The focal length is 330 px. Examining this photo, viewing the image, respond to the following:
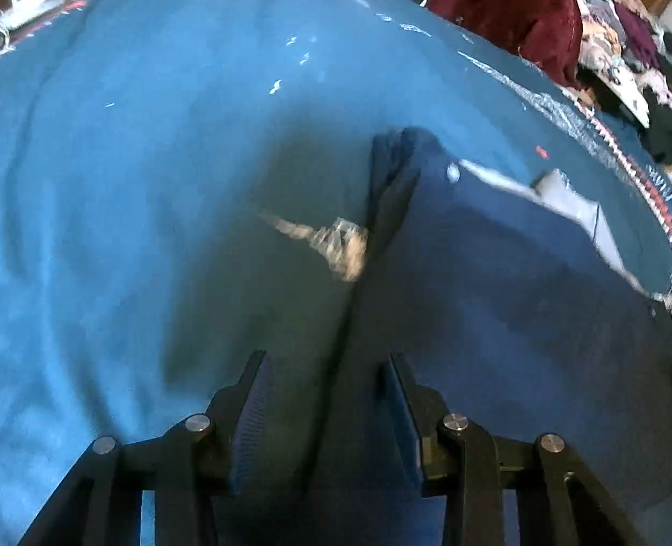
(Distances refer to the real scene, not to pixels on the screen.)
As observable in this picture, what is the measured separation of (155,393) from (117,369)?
19mm

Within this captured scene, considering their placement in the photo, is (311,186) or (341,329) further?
(311,186)

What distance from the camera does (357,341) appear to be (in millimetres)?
141

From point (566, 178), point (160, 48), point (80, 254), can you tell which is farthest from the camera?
point (566, 178)

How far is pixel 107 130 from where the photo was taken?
156 mm

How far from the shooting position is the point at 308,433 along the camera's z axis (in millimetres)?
116

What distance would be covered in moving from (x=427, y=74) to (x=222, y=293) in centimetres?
38.4

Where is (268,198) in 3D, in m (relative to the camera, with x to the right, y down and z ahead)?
(-0.037, -0.041, 0.178)

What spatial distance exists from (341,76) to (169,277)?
24.6cm

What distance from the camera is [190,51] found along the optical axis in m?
0.219

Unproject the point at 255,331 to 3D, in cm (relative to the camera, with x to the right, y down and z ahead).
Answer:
(-3.5, 2.6, 14.1)

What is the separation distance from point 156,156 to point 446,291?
0.587 feet

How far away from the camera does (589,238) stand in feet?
0.929

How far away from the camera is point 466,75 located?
1.426 feet

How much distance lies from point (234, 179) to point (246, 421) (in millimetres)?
137

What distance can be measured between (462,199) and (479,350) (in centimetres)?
11.3

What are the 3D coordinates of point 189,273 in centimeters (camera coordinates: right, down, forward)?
(-6.7, 0.0, 14.1)

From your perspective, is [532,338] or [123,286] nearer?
[123,286]

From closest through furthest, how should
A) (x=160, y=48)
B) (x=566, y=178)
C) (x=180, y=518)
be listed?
(x=180, y=518) < (x=160, y=48) < (x=566, y=178)

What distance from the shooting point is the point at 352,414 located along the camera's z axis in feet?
0.388

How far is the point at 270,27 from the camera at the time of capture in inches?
11.18

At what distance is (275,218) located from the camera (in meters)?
0.173

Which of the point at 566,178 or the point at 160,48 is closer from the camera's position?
the point at 160,48
